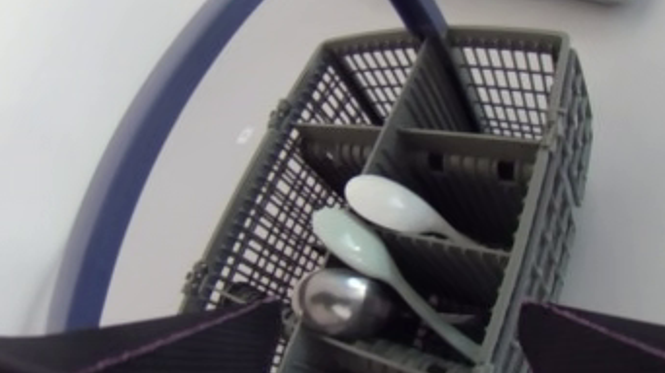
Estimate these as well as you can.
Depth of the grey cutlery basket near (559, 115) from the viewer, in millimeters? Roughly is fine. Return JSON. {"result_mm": 157}
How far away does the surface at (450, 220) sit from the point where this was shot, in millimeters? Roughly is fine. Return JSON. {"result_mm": 238}
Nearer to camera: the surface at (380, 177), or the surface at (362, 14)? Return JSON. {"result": "surface at (380, 177)"}
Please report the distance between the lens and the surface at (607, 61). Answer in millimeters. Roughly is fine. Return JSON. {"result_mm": 285}
